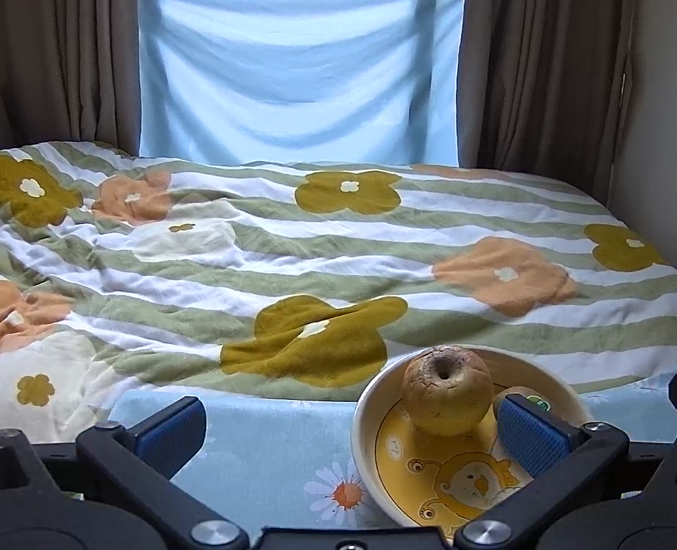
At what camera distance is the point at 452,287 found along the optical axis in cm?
84.7

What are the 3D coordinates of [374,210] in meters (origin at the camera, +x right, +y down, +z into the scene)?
(0.084, -0.152, 1.086)

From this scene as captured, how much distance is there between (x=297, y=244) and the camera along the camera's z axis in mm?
977

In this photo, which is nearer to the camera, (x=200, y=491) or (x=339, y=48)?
(x=200, y=491)

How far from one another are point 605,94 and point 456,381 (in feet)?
4.575

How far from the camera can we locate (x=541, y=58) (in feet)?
4.158

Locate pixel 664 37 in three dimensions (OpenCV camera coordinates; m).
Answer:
(0.946, -0.713, 0.963)

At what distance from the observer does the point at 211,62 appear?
56.45 inches

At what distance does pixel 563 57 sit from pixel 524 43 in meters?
0.134

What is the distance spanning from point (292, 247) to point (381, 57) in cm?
86.3

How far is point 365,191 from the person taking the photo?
1.147 m

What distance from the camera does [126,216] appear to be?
110.0cm

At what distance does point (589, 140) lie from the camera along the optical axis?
1361 millimetres

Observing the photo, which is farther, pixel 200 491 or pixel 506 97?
pixel 506 97

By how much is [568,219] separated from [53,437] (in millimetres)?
1234

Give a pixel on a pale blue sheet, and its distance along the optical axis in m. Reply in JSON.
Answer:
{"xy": [296, 71], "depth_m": 1.460}

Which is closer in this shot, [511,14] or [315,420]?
[315,420]

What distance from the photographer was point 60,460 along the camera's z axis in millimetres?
84
